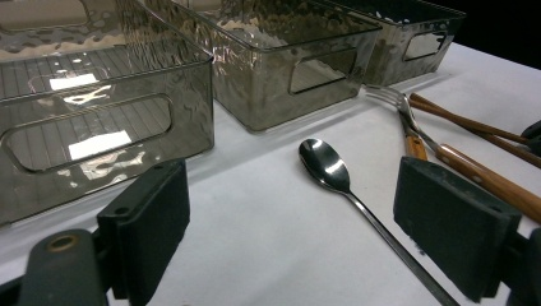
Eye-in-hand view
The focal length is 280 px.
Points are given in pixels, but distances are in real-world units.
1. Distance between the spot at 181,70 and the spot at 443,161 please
Approx. 22.0 cm.
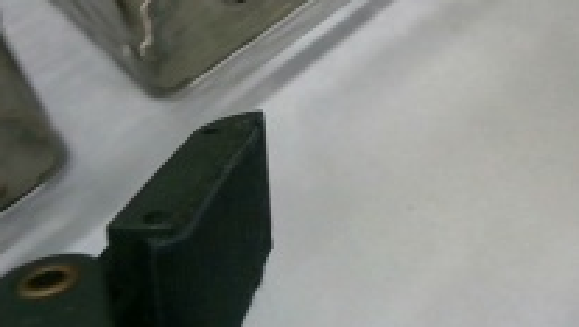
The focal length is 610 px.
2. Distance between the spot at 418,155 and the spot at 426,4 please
Approx. 8.0 cm.
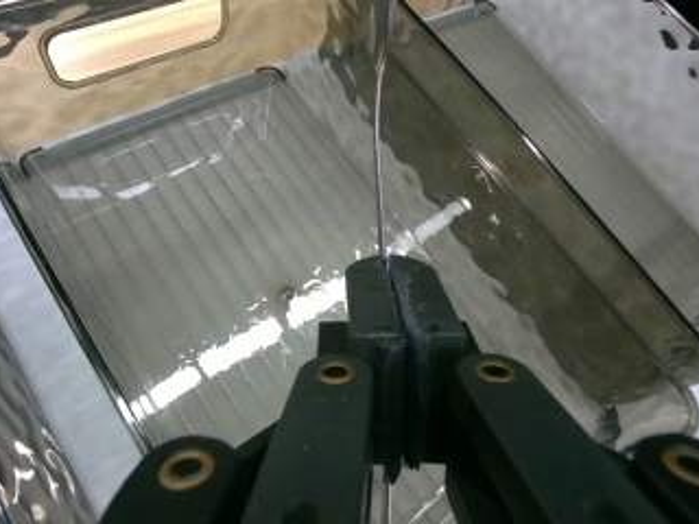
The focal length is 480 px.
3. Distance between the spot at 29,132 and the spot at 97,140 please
Approx. 2.9 cm.
